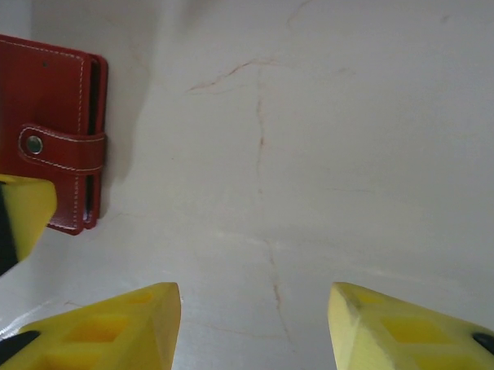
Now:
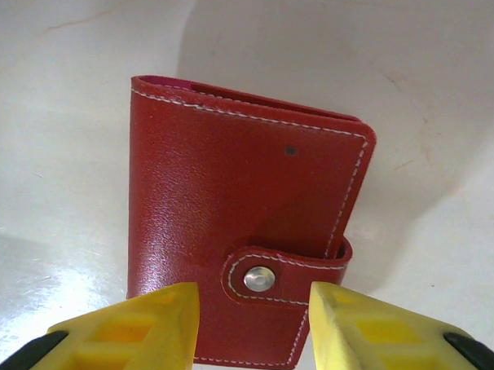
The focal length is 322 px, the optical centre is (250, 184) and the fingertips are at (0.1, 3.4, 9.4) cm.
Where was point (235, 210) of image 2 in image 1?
[22, 103]
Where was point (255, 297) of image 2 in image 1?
[34, 158]
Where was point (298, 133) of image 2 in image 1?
[47, 54]
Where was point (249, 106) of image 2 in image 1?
[18, 41]
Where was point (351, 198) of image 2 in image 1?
[84, 97]
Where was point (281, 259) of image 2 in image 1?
[45, 132]
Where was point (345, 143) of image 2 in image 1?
[72, 62]
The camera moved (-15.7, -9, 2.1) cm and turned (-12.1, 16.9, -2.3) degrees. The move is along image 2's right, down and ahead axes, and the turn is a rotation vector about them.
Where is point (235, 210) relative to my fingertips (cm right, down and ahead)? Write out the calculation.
Same point in image 1: (22, 103)
Lens distortion: small
Without the rotation = (22, 103) rotated by (12.1, -16.9, 2.3) degrees = (-199, -37)
Shift in x = -199 - 235 = -434 px
Pixels from centre = -199 - 250 = -449 px
Depth = (focal length · move right - pixels from centre · move ahead) / shift = (322 · (-15.7) - (-449) · 2.1) / (-434) = (-5055.4 - (-942.9)) / (-434) = -4112.5 / (-434) = 9.5 cm
Right of the camera = (x - centre x) · depth / focal length = (235 - 250) · 9.5 / 322 = -0.4 cm
Down from the camera = (y - centre y) · depth / focal length = (210 - 184) · 9.5 / 322 = 0.8 cm
From the fingertips = (right, down, depth) - fingertips = (-0.4, 0.8, 9.5) - (0.1, 3.4, 9.4) = (-0.5, -2.6, 0.1) cm
If I closed now, would that point be between the fingertips? no
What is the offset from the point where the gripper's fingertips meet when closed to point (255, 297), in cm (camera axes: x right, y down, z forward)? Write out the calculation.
Same point in image 1: (34, 158)
Lens distortion: small
Without the rotation = (34, 158) rotated by (12.1, -16.9, 2.3) degrees = (-160, 52)
Shift in x = -160 - 255 = -415 px
Pixels from centre = -160 - 250 = -410 px
Depth = (focal length · move right - pixels from centre · move ahead) / shift = (322 · (-15.7) - (-410) · 2.1) / (-415) = (-5055.4 - (-861)) / (-415) = -4194.4 / (-415) = 10.1 cm
Right of the camera = (x - centre x) · depth / focal length = (255 - 250) · 10.1 / 322 = 0.2 cm
Down from the camera = (y - centre y) · depth / focal length = (297 - 184) · 10.1 / 322 = 3.5 cm
From the fingertips = (right, down, depth) - fingertips = (0.2, 3.5, 10.1) - (0.1, 3.4, 9.4) = (0.1, 0.1, 0.7) cm
If I closed now, would that point be between the fingertips? maybe
